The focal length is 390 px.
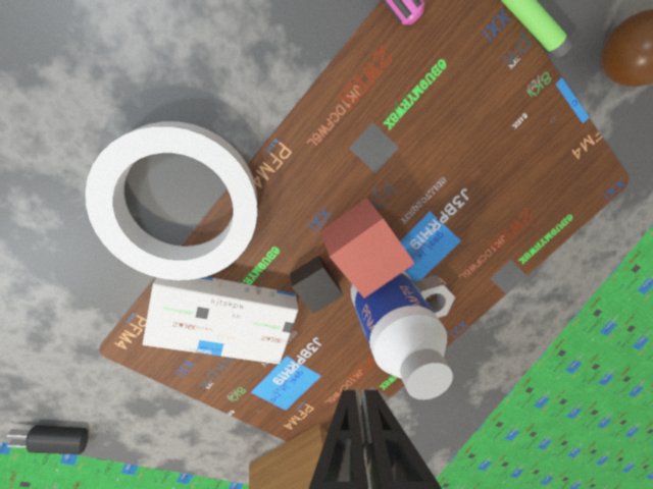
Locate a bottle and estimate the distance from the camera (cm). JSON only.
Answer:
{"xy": [405, 336], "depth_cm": 25.2}

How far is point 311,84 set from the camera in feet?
0.850

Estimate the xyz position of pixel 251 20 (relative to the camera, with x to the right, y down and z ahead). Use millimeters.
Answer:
(-46, -138, 238)

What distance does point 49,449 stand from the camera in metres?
0.337

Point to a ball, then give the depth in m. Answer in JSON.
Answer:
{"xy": [631, 51], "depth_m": 0.248}

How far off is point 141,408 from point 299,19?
1.136 ft

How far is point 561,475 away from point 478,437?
0.571 meters

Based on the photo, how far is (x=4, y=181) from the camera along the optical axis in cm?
25.5

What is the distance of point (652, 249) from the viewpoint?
1250 mm

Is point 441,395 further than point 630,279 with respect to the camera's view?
No

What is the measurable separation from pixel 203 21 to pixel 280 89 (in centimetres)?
5.9

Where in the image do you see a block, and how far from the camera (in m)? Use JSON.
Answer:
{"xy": [365, 248], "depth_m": 0.266}

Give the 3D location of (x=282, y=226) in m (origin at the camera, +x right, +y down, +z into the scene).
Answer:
(-0.034, -0.014, 0.298)

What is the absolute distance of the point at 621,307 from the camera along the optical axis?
1.340m

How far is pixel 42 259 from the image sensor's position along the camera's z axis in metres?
0.281

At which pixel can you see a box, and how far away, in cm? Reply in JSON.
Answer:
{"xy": [220, 318], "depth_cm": 29.5}

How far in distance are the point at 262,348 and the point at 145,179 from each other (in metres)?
0.156

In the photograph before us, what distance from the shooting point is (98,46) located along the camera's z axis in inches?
9.13

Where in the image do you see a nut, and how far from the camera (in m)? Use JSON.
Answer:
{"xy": [439, 300], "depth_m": 0.344}

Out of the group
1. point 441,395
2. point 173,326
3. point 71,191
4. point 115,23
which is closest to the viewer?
point 115,23

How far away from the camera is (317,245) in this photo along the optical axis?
309mm

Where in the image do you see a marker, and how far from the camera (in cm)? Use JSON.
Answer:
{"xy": [541, 25], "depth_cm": 25.3}
